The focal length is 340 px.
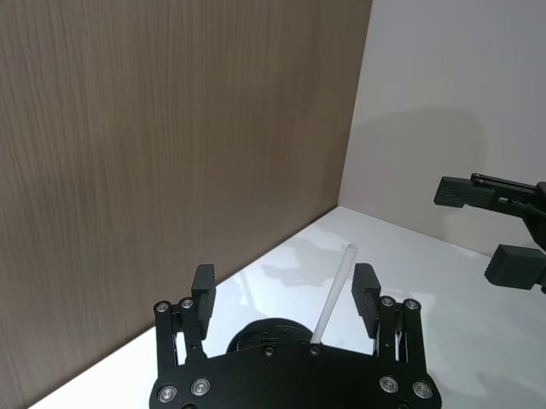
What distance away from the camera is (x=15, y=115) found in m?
0.236

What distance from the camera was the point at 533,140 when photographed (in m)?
0.569

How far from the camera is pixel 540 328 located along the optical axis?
19.19 inches

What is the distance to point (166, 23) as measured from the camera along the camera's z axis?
0.309 metres

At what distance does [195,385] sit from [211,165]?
1.104ft

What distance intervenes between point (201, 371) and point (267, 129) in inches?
16.47

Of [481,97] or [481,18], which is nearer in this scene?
[481,18]

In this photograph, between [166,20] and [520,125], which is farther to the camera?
[520,125]

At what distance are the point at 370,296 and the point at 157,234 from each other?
0.291 meters

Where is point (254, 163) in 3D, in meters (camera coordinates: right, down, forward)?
(-0.026, -0.064, 0.495)

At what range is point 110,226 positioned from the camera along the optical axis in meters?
0.330

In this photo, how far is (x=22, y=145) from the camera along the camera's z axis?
24.6cm

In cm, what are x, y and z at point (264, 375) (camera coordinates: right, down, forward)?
(-0.3, 5.6, 11.0)

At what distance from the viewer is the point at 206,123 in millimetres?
391

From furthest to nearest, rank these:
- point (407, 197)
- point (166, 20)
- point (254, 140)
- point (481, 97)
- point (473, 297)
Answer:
point (407, 197)
point (481, 97)
point (473, 297)
point (254, 140)
point (166, 20)

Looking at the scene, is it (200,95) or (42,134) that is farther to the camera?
(200,95)

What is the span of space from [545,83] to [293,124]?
1.344 feet

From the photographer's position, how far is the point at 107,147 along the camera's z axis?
301mm

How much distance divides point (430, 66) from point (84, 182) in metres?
0.611

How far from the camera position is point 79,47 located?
25.6 cm

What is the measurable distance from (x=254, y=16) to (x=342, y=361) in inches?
15.77

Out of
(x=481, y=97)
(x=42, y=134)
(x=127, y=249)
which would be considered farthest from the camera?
(x=481, y=97)

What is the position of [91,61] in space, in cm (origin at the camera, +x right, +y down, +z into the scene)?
(-14.4, -11.6, 26.6)
